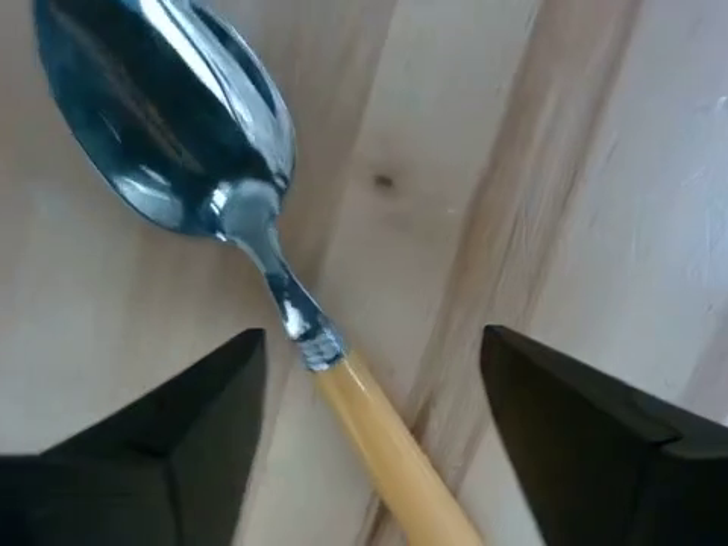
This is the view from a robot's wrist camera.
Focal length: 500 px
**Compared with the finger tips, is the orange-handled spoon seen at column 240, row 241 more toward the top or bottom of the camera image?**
Top

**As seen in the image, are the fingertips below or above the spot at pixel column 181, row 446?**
Above

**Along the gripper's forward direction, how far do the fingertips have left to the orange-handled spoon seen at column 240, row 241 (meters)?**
0.009 m

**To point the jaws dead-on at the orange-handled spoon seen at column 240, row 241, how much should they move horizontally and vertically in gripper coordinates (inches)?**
Left: 1.3 in, up: 0.9 in

